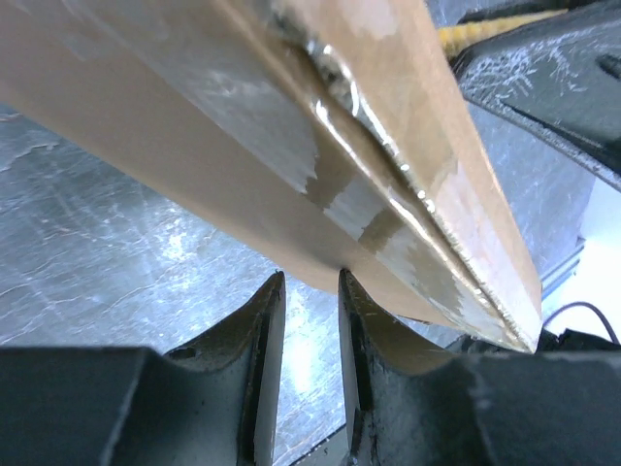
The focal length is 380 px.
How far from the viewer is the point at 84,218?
0.158 meters

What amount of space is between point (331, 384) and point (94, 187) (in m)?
0.240

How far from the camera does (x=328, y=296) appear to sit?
0.910ft

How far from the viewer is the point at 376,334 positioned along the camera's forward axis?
87 mm

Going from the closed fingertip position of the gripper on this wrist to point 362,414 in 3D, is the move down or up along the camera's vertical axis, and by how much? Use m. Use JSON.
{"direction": "down", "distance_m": 0.017}

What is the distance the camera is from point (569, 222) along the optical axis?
0.600m

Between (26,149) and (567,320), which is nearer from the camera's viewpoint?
(26,149)

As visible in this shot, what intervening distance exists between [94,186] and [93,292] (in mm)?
49

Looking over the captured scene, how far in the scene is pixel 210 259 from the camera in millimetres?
204

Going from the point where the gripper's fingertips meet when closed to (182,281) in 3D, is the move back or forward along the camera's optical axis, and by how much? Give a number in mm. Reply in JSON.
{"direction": "forward", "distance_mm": 48}

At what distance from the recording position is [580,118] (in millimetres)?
109

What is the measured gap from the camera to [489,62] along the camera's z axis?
100 mm

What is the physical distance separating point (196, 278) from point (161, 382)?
0.558ft

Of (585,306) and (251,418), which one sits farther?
(585,306)

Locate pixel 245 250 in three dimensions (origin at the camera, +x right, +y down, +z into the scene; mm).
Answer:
(-40, 10, 217)

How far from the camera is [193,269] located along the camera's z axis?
19.9 centimetres

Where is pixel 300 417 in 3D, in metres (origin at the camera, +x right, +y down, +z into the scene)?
(-0.013, 0.148, 0.305)

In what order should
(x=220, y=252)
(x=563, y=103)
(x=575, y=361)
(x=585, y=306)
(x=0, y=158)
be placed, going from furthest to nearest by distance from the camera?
1. (x=585, y=306)
2. (x=220, y=252)
3. (x=0, y=158)
4. (x=563, y=103)
5. (x=575, y=361)

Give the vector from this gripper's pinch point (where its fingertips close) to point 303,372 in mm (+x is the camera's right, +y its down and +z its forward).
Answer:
(-8, 85, 139)

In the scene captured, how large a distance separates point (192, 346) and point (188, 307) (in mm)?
132

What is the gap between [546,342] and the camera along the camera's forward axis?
1.615 ft

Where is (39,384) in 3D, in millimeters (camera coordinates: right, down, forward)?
(-23, 13, 32)

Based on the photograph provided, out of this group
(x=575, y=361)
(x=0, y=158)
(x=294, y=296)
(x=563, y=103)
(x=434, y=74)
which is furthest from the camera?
(x=294, y=296)

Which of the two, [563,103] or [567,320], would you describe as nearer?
[563,103]

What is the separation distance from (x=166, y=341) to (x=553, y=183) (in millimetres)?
505

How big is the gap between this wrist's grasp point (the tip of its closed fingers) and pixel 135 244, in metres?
0.087

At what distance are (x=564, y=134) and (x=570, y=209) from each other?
564 mm
